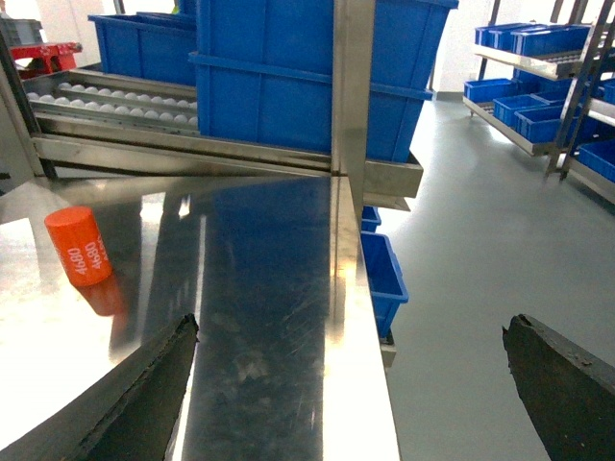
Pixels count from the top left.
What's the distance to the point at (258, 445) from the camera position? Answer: 289 millimeters
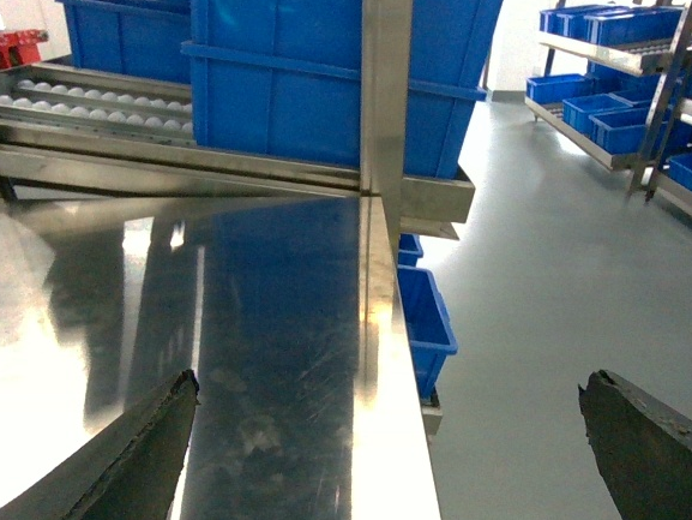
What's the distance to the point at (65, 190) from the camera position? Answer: 780 millimeters
